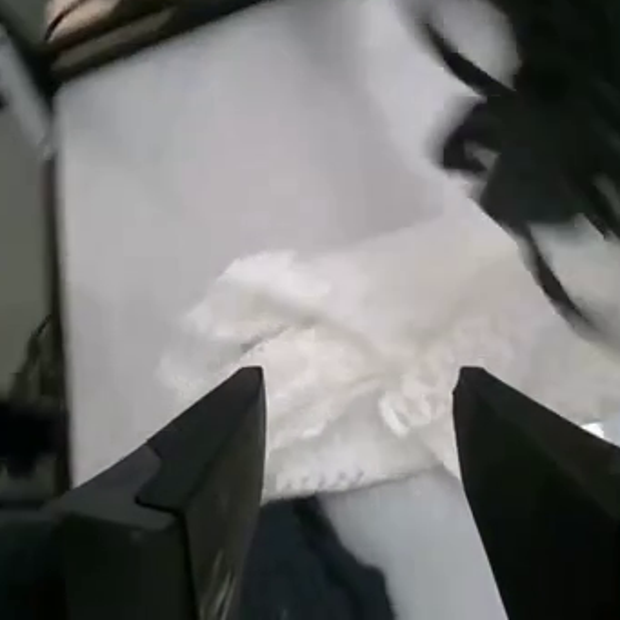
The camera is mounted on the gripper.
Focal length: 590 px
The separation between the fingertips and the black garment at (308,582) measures 368 millimetres.
